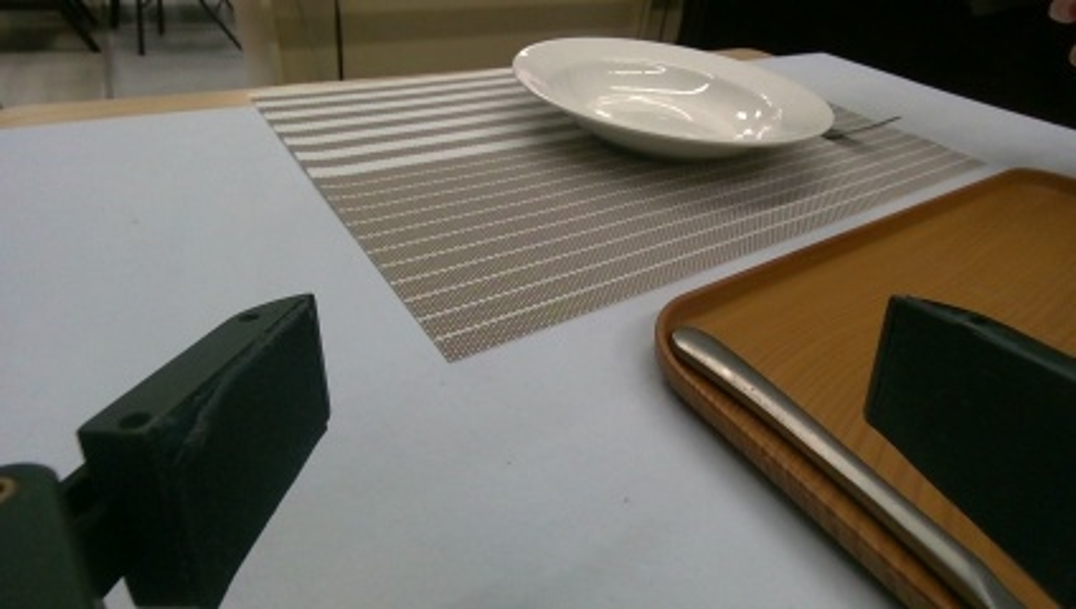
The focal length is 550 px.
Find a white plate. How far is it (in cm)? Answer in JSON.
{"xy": [678, 102], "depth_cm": 42.7}
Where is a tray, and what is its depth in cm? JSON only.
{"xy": [975, 249], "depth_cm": 29.2}
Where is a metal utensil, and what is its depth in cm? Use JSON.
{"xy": [701, 348], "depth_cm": 19.5}
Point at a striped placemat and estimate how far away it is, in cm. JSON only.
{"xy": [521, 224], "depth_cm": 27.2}
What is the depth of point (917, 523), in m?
0.149
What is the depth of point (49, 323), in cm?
19.1
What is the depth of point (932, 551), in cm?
14.3
